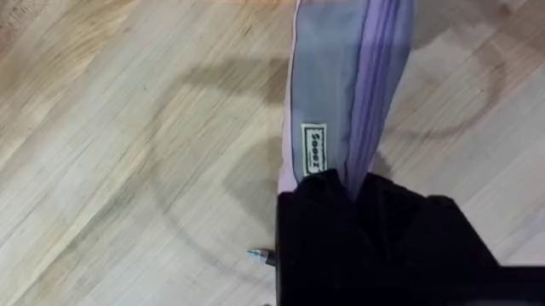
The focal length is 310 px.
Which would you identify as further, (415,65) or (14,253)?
(14,253)

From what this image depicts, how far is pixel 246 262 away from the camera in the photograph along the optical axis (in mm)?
291

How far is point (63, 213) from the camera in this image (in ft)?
0.961

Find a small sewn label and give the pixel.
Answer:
[314,146]

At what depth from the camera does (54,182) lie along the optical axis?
0.289 m

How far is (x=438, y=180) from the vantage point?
0.271 metres

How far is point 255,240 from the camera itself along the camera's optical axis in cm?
28.7

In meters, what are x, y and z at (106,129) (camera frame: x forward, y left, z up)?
(0.279, 0.147, 0.024)

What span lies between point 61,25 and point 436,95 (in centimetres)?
32.7

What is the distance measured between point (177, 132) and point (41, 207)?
152mm

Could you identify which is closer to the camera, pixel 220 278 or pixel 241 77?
pixel 241 77

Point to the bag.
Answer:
[341, 85]

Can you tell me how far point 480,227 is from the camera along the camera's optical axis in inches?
10.82

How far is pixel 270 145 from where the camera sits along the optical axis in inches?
10.79

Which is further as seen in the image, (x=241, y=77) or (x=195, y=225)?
(x=195, y=225)

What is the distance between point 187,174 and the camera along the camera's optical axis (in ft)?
0.924

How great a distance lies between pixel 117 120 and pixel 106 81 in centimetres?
3.5

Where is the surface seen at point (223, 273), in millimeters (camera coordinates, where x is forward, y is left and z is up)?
(293, 44, -111)

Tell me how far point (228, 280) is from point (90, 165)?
167 millimetres
